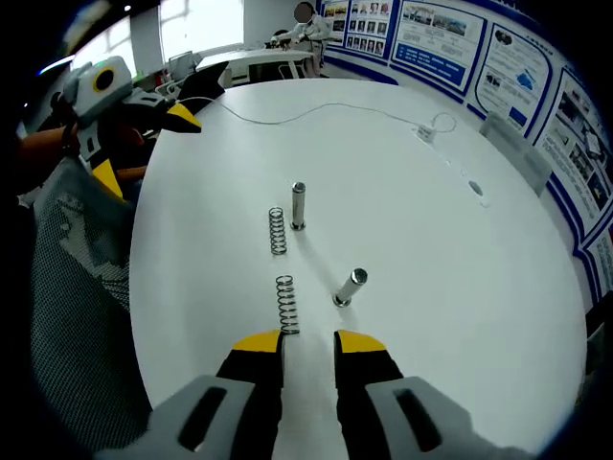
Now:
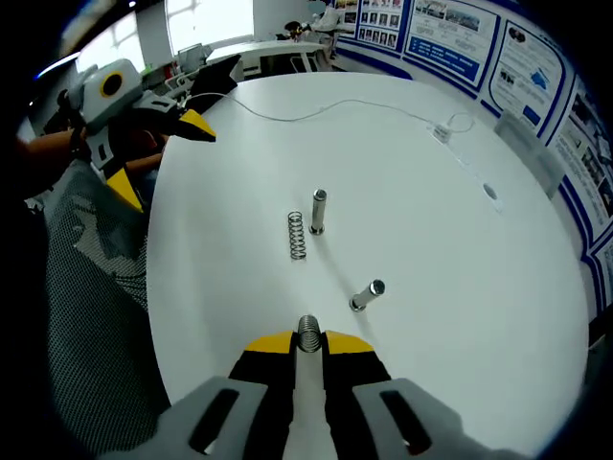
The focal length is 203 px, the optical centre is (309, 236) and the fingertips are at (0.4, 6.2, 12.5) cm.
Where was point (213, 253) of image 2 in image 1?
[195, 250]
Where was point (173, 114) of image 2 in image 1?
[161, 108]
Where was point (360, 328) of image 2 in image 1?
[345, 323]
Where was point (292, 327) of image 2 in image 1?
[276, 325]
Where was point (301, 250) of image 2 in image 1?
[282, 246]
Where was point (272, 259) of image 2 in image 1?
[253, 255]
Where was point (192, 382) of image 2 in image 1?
[175, 386]
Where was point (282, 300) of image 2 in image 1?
[263, 297]
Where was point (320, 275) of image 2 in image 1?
[301, 270]
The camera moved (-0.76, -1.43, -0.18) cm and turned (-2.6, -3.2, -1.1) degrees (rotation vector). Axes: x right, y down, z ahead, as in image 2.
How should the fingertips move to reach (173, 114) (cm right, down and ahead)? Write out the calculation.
Same point in image 1: (161, 108)
Lens distortion: too large to triangulate
Depth by eye ≈ 14.6 cm
Right of the camera ≈ -14.1 cm
Down from the camera ≈ -12.7 cm
Offset = (right, down, depth) − fingertips = (-14.1, -12.7, 14.6) − (0.4, 6.2, 12.5) = (-14.5, -18.9, 2.1) cm
Between the fingers? no
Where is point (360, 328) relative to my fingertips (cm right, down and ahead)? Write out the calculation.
Same point in image 1: (345, 323)
Lens distortion: too large to triangulate
Depth by eye ≈ 17.3 cm
Right of the camera ≈ 4.8 cm
Down from the camera ≈ 8.6 cm
Offset = (right, down, depth) − fingertips = (4.8, 8.6, 17.3) − (0.4, 6.2, 12.5) = (4.4, 2.4, 4.8) cm
Between the fingers? no
